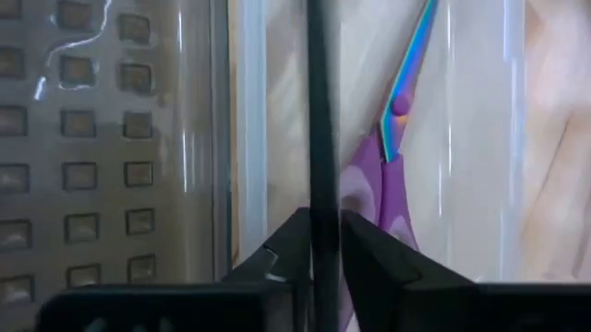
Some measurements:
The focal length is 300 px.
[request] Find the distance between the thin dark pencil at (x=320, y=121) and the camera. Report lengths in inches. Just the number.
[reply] 5.0
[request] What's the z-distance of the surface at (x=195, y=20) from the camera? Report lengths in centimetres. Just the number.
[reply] 11.7
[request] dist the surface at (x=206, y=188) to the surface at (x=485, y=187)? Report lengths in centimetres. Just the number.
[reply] 17.6
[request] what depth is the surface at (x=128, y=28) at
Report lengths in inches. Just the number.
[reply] 4.2
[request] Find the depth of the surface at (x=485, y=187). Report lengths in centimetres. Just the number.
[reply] 19.4
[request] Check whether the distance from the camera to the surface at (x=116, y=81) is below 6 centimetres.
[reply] no
